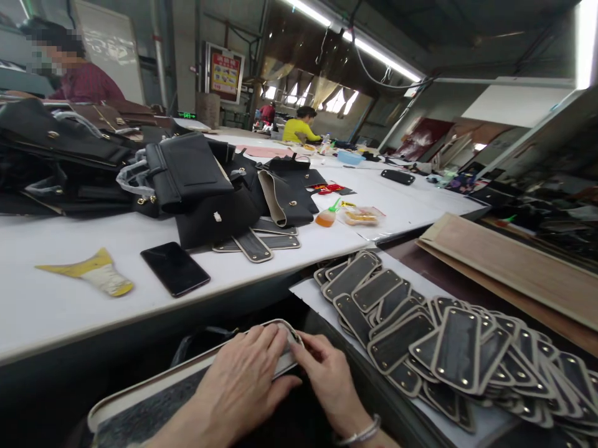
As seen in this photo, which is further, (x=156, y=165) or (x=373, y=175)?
(x=373, y=175)

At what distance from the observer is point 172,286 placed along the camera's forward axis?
0.359m

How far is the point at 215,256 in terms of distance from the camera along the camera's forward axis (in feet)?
1.467

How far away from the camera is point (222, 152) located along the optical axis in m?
0.584

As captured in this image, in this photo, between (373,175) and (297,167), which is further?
(373,175)

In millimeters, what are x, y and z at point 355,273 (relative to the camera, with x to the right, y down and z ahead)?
(165, 190, 601)

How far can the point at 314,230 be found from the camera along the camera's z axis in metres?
0.663

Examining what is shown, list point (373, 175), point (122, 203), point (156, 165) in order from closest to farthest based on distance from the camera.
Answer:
point (156, 165) < point (122, 203) < point (373, 175)

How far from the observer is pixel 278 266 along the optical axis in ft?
1.569

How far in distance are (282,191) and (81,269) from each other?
21.71 inches

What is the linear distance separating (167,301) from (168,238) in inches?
7.63

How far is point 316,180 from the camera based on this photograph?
100.4 centimetres

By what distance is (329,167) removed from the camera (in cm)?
146.4

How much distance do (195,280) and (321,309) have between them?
0.323m

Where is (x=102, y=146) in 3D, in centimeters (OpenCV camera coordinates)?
(-63.5, -33.5, 54.8)

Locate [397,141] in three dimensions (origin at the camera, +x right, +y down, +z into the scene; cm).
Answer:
(311.4, -351.7, 630.0)

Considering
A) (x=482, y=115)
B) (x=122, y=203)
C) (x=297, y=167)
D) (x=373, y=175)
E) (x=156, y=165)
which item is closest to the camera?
(x=156, y=165)

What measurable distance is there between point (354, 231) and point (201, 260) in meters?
0.526

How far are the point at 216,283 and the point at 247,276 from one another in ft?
0.216

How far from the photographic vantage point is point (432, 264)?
2.735 ft

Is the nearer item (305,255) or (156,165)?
(156,165)

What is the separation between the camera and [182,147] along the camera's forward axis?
425mm

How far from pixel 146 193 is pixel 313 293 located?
1.689ft
